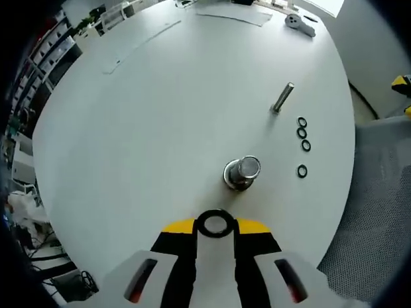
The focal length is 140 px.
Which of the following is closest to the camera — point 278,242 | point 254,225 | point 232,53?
point 254,225

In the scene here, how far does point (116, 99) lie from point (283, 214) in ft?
1.13

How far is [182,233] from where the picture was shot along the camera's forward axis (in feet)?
0.26

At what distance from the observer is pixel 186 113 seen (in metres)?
0.20

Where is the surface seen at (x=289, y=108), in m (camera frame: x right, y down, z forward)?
(0.136, -0.076, 0.191)

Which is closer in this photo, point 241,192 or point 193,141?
point 241,192

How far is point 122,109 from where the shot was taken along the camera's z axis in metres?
0.21

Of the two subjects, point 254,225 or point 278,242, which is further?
point 278,242

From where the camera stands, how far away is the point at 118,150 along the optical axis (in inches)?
7.54

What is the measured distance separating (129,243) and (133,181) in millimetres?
96

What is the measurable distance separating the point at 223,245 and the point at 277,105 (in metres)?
0.21

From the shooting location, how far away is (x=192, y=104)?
0.663 ft

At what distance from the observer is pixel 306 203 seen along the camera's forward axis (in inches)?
5.98

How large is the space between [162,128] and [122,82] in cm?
17.2

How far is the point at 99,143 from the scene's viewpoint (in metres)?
0.20

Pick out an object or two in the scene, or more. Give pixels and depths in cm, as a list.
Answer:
- white worktop (159,116): 20.1 cm
- stud (242,174): 10.5 cm

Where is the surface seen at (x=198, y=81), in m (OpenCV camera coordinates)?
(-0.013, -0.121, 0.214)

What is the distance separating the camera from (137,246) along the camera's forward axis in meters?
0.15
